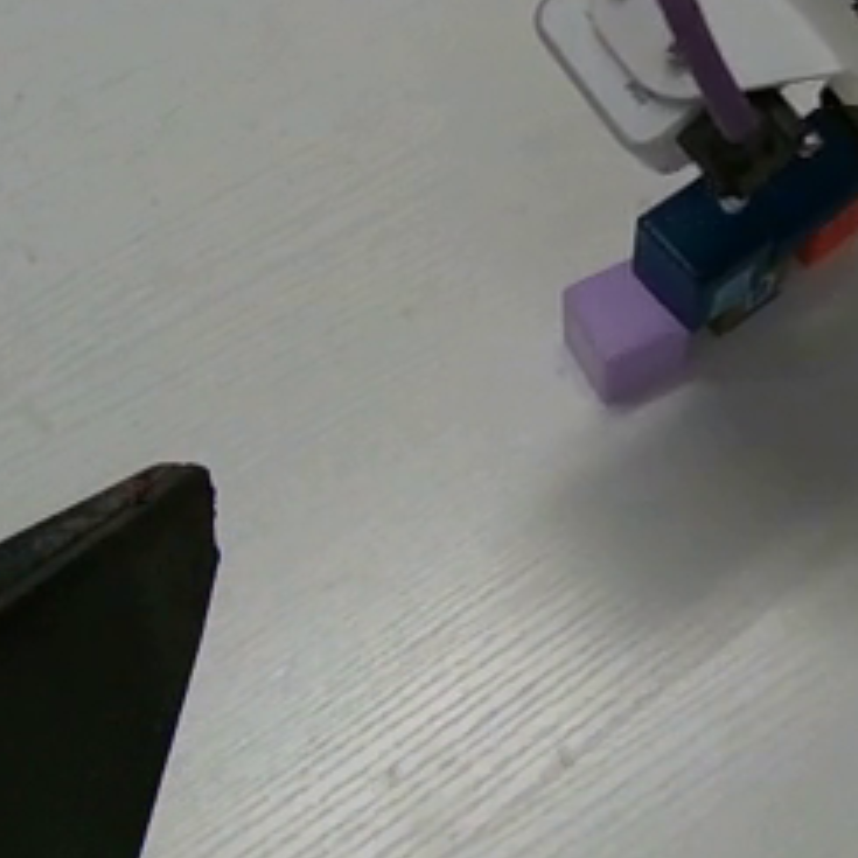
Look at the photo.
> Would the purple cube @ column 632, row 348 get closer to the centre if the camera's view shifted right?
yes
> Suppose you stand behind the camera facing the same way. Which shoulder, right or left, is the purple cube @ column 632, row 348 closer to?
right
